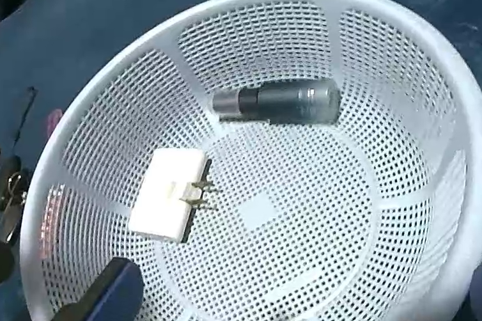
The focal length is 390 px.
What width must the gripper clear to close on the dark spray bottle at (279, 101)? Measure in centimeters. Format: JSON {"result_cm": 3.1}
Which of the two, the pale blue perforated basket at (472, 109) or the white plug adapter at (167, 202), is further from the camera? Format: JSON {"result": "white plug adapter"}
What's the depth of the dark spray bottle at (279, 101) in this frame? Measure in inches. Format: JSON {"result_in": 10.4}
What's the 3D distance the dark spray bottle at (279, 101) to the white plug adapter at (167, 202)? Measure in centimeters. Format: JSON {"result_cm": 10.1}
